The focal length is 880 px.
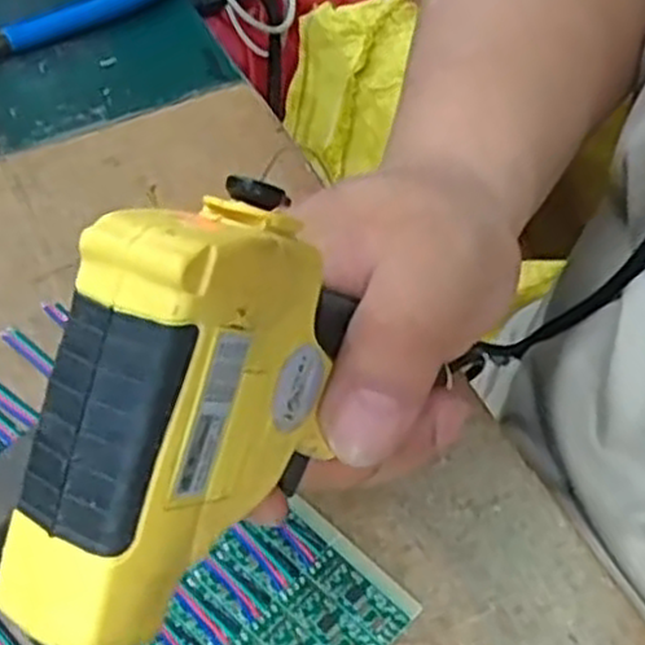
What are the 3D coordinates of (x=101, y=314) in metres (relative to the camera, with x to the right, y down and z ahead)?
(-0.040, -0.001, 0.156)

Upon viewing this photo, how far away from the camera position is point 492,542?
27.7cm

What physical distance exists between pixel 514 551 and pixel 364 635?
5.7 centimetres

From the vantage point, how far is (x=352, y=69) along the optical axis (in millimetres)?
700

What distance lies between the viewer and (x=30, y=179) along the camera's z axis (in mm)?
337

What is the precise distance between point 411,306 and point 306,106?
0.52m

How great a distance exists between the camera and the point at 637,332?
0.990ft

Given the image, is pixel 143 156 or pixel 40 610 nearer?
pixel 40 610

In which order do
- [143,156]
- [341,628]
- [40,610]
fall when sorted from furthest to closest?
[143,156]
[341,628]
[40,610]

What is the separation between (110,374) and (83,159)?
21.3 centimetres

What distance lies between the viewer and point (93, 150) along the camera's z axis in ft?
1.15

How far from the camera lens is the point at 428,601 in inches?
10.34

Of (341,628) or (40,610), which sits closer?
(40,610)

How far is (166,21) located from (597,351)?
0.781 feet

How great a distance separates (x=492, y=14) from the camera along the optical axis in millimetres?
322

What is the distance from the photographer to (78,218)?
0.33 meters

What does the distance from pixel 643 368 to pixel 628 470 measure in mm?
35

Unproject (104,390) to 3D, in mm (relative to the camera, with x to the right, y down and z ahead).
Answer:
(-39, 12, 154)

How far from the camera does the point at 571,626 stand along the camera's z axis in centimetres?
26.3

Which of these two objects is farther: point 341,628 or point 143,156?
point 143,156

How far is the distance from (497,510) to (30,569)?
16.6 cm

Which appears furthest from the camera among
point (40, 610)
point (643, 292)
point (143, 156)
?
point (143, 156)

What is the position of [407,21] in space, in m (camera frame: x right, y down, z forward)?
(0.063, -0.228, 0.700)
